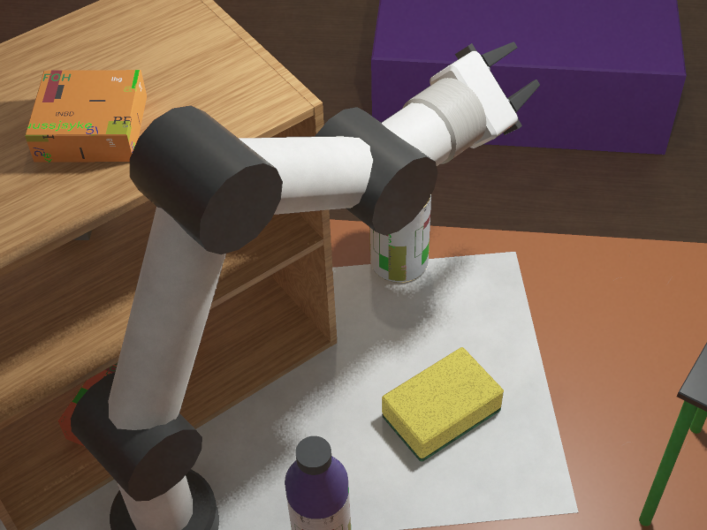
Query: Tell me how far into the scene the box @ <87, 116> sits, measured from the camera.
Result: The box @ <87, 116> is at a depth of 887 millimeters.
Query: From the camera's point of view, which is nearer: point <405, 177> or the sponge @ <442, 404>?
Result: Depth-wise, of point <405, 177> and the sponge @ <442, 404>, the nearer is point <405, 177>.
Query: distance from camera to the bottle @ <317, 488>?
Result: By my estimate, the bottle @ <317, 488> is 942 millimeters from the camera.
Query: Estimate the distance between the camera and point <263, 194>.
Result: In camera coordinates, point <263, 194> has a depth of 797 millimeters.
Query: I'd like the distance from the camera to point <684, 369>.
Result: The camera sees point <684, 369> at a depth of 1173 millimeters.
Query: How much more depth does point <340, 226> have than point <69, 87>?
Result: Point <340, 226> is farther from the camera than point <69, 87> by 402 millimeters.
Query: Give me the range from the camera to point <189, 300>.
Result: The camera is separated from point <189, 300> by 834 millimeters.
